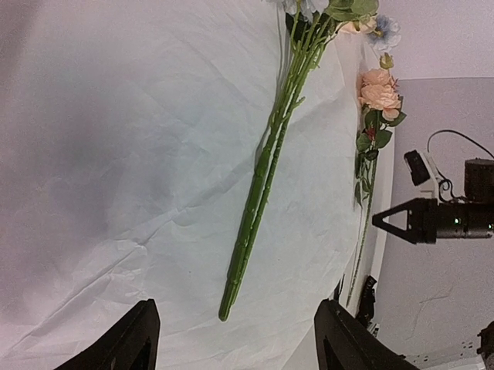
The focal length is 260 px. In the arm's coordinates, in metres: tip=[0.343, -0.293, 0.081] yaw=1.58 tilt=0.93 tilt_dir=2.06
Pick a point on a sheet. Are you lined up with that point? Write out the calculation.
Sheet: at (136, 103)
Where the gripper would land if it went straight down: (143, 263)
Error right in the image ≈ -0.002 m
Error up in the image ≈ 0.092 m
Image right, in the arm's axes = (cos(yaw), sin(yaw)) = (cos(1.58), sin(1.58)) = (-0.009, 1.000)
Image up, in the arm's axes = (-sin(yaw), cos(yaw)) = (-1.000, -0.009)
Move = error right * image right + error up * image up = -0.002 * (-0.009, 1.000) + 0.092 * (-1.000, -0.009) = (-0.092, -0.003) m
Target = tip + move = (0.343, -0.293) + (-0.092, -0.003) = (0.251, -0.296) m
Length of the move = sqrt((-0.092)^2 + (-0.003)^2) = 0.092 m
Lined up (within 0.02 m)? 0.092 >= 0.02, so no
